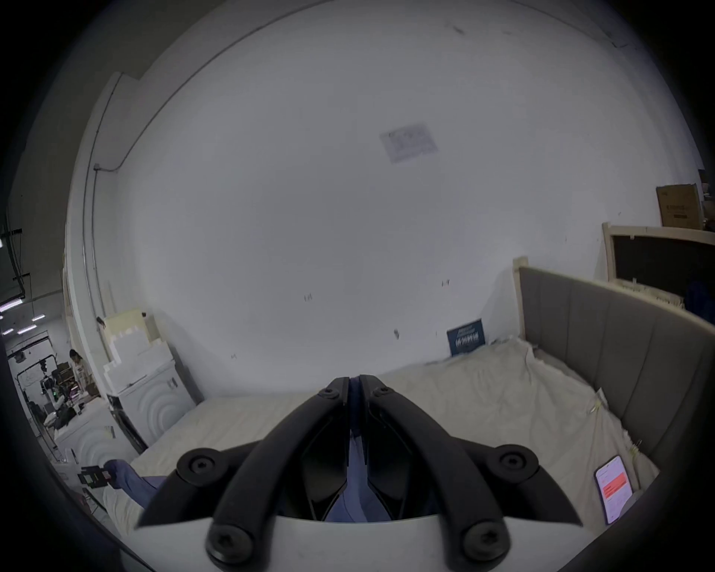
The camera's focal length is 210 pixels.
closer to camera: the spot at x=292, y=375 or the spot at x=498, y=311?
spot at x=498, y=311
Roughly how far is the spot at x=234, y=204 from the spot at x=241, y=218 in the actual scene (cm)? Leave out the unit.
9.7
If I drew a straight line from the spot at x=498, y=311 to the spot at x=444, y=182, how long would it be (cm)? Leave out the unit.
62.8
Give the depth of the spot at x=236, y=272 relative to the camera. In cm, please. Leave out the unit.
101.1
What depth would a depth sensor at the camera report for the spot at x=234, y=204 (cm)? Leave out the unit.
94.4
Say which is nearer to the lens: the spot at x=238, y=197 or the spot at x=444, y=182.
spot at x=444, y=182
